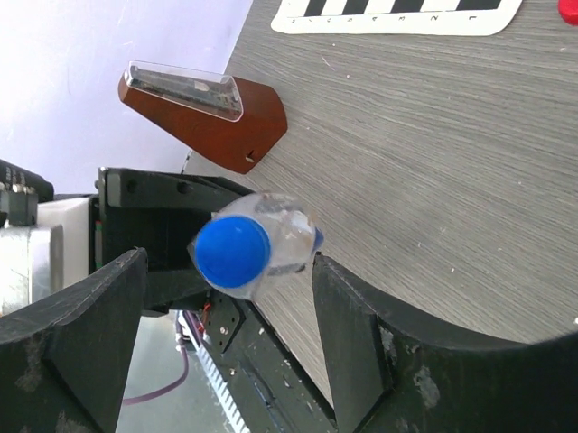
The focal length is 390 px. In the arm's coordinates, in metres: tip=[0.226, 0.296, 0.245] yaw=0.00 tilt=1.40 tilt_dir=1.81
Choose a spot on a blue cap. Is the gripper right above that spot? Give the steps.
Blue cap: at (231, 248)
Going straight down, the gripper lands at: (245, 265)
Error right in the picture ≈ -0.004 m
Error up in the picture ≈ 0.007 m
Picture right, in the arm's axes = (cos(yaw), sin(yaw)) = (cos(0.00), sin(0.00)) = (1.000, 0.000)
Picture up, in the arm's axes = (-sin(yaw), cos(yaw)) = (0.000, 1.000)
Move = error right · picture right + error up · picture up = -0.004 · (1.000, 0.000) + 0.007 · (0.000, 1.000) = (-0.004, 0.007) m
Goal = tip + move = (0.226, 0.296) + (-0.004, 0.007) = (0.222, 0.303) m
Distance to move = √((-0.004)² + 0.007²) = 0.008 m
Lined up (within 0.02 m)? 0.008 < 0.02, so yes
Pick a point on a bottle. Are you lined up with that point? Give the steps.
Bottle: at (257, 243)
Going straight down, the gripper lands at: (245, 265)
Error right in the picture ≈ 0.004 m
Error up in the picture ≈ 0.009 m
Picture right, in the arm's axes = (cos(yaw), sin(yaw)) = (cos(0.00), sin(0.00)) = (1.000, 0.000)
Picture up, in the arm's axes = (-sin(yaw), cos(yaw)) = (0.000, 1.000)
Move = error right · picture right + error up · picture up = 0.004 · (1.000, 0.000) + 0.009 · (0.000, 1.000) = (0.004, 0.009) m
Goal = tip + move = (0.226, 0.296) + (0.004, 0.009) = (0.230, 0.305) m
Distance to move = √(0.004² + 0.009²) = 0.010 m
Lined up (within 0.02 m)? 0.010 < 0.02, so yes
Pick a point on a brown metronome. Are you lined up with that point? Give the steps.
Brown metronome: at (218, 110)
Going straight down, the gripper lands at: (245, 265)
Error right in the picture ≈ -0.207 m
Error up in the picture ≈ 0.258 m
Picture right, in the arm's axes = (cos(yaw), sin(yaw)) = (cos(0.00), sin(0.00)) = (1.000, 0.000)
Picture up, in the arm's axes = (-sin(yaw), cos(yaw)) = (0.000, 1.000)
Move = error right · picture right + error up · picture up = -0.207 · (1.000, 0.000) + 0.258 · (0.000, 1.000) = (-0.207, 0.258) m
Goal = tip + move = (0.226, 0.296) + (-0.207, 0.258) = (0.019, 0.554) m
Distance to move = √((-0.207)² + 0.258²) = 0.331 m
Lined up (within 0.02 m)? 0.331 ≥ 0.02, so no
